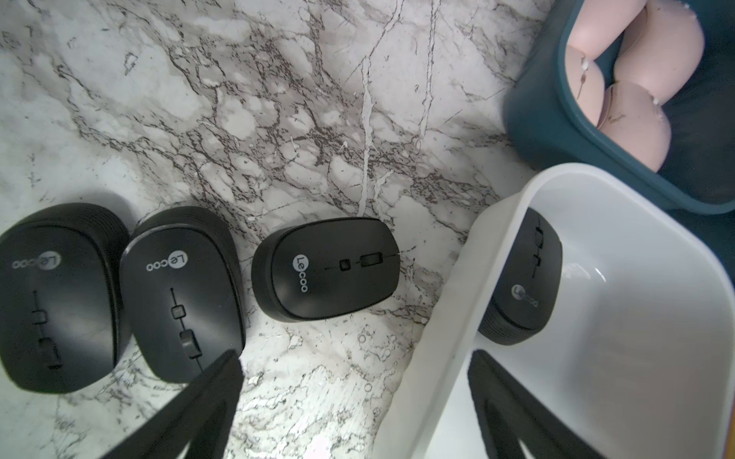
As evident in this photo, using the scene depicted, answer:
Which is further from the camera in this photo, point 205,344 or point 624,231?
point 624,231

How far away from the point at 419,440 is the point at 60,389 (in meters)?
0.19

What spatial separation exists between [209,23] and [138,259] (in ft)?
0.58

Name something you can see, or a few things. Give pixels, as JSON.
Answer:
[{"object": "white bin", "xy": [453, 318]}]

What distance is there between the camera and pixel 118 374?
0.519 feet

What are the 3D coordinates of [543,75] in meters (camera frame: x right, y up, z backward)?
(0.128, 0.096, -0.179)

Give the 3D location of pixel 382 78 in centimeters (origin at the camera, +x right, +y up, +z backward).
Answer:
(2.0, 11.7, -22.2)

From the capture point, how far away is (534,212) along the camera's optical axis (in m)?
0.19

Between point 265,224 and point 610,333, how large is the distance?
0.29 meters

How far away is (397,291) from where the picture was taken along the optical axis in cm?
19.5

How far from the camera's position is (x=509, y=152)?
0.761 feet

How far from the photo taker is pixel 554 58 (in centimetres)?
16.9

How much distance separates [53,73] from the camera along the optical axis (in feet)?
0.58

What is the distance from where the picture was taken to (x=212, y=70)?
19.7 centimetres

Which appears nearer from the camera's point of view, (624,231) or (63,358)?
(63,358)

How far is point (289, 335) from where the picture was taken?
0.18 metres

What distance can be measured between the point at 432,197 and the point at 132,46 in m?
0.25
